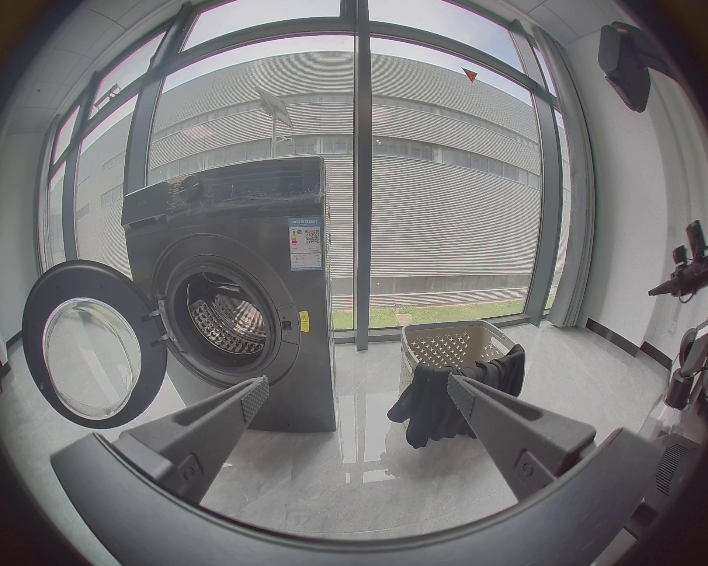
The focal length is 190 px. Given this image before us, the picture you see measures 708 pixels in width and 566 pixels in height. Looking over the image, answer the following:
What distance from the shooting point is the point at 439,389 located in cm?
41.9

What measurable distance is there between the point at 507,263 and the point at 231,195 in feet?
5.271

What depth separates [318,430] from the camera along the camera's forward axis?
0.567 m

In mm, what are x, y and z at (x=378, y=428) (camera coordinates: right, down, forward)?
(96, 544, 605)

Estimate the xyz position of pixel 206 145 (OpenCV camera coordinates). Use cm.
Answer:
(-85.2, -79.8, 78.3)

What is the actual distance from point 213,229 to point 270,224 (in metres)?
0.137

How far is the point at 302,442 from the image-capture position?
53.9 cm

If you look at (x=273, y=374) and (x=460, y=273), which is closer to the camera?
(x=273, y=374)

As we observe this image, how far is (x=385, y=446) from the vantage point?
53.0 centimetres

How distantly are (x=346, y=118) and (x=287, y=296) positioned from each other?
38.85 inches

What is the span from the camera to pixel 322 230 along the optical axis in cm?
37.9

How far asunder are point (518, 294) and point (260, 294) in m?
1.773

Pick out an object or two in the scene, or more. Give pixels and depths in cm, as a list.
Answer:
- drum [225, 321]: 59.0 cm

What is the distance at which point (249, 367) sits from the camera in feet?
1.541

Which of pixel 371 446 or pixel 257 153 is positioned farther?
pixel 257 153

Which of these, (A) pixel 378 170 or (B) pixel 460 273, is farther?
(B) pixel 460 273

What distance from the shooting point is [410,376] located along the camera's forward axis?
53.8 centimetres

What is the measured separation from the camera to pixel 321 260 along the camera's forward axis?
39.6 cm
